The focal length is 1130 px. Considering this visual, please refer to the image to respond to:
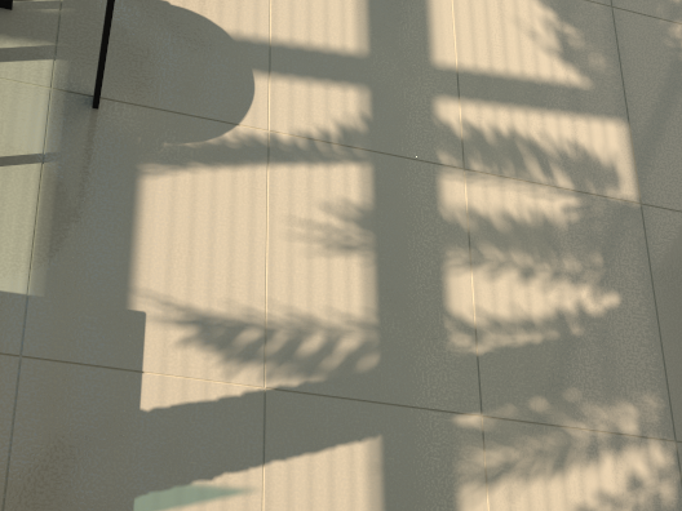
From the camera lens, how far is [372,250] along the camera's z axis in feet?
14.4

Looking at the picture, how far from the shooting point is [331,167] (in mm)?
4562

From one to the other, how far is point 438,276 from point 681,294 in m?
1.10

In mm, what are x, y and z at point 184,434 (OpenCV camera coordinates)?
(-525, 591, 3728)

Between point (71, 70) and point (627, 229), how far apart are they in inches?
91.5

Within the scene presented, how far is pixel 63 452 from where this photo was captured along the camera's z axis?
3568 mm

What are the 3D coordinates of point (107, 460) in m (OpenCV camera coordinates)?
(-0.76, 0.65, 3.60)

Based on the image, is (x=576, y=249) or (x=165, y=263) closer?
(x=165, y=263)

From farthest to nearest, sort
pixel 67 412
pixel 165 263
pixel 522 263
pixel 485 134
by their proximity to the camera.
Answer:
pixel 485 134 → pixel 522 263 → pixel 165 263 → pixel 67 412

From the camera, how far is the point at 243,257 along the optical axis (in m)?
4.20

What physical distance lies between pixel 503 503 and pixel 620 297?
3.76 feet

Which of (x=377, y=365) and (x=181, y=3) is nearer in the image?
(x=377, y=365)

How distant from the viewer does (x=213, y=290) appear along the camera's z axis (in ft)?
13.4

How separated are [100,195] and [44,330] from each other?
0.60 metres

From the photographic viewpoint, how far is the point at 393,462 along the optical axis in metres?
3.90

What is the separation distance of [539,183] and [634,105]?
2.49ft

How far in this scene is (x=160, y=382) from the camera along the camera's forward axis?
150 inches

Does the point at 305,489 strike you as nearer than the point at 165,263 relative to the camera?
Yes

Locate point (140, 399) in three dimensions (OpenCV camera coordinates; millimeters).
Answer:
(-672, 477, 3755)

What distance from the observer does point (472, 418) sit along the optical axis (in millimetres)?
4101

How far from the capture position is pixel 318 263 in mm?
4284

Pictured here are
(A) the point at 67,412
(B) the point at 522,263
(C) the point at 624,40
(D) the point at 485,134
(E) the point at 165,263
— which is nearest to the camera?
(A) the point at 67,412

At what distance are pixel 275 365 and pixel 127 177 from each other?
0.90 m
